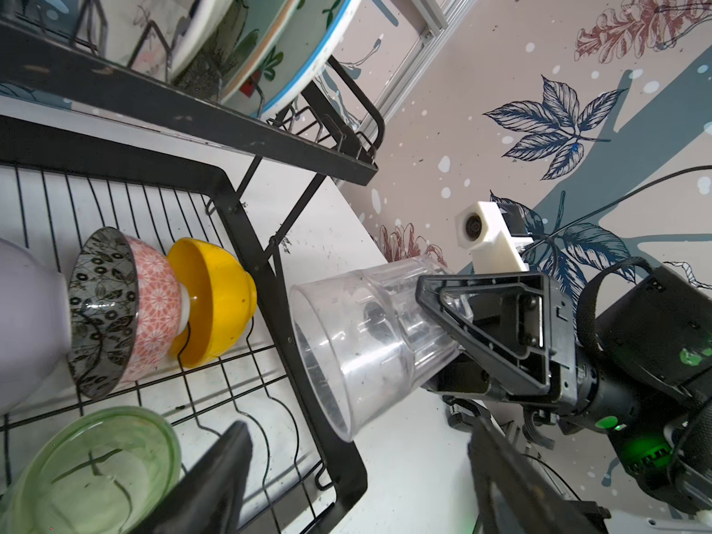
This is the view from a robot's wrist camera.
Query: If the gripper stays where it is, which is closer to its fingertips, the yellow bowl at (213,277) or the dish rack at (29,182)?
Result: yellow bowl
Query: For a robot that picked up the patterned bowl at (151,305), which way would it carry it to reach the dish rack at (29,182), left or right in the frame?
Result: left
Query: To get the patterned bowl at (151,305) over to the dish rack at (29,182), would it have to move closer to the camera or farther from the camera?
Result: farther
